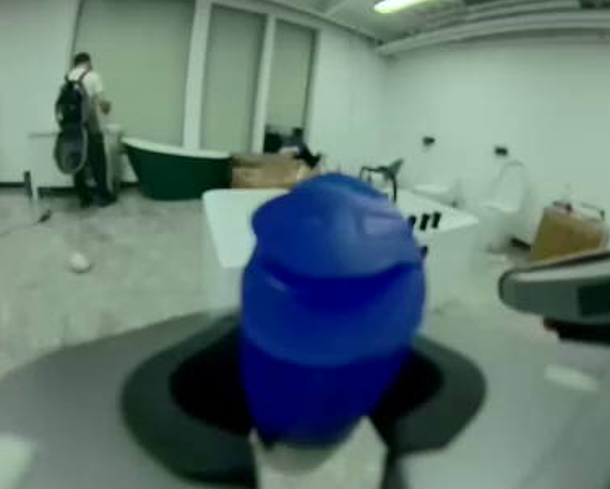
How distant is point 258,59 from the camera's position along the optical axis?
2.832 meters

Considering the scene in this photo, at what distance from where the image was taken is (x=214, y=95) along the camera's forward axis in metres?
2.806

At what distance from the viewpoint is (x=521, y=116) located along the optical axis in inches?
84.97

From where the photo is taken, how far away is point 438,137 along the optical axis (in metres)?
3.225

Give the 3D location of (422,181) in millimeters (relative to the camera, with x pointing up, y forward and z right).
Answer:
(953, 3647, 1913)

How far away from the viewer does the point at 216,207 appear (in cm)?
106.5

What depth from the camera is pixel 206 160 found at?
8.255 feet

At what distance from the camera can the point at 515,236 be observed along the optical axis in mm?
2565

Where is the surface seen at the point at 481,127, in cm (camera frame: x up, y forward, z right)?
(145.3, 265.3, 243.0)

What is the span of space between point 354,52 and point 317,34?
0.753 m

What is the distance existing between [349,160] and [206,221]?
11.671 ft

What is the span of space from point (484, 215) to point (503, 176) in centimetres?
64.8

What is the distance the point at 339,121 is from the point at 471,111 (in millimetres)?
2053

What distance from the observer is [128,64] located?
6.874 ft

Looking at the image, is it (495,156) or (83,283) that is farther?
(495,156)

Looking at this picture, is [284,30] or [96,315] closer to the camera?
[96,315]

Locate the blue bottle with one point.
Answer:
[331, 288]

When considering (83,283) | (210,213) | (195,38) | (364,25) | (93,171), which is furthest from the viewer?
(364,25)
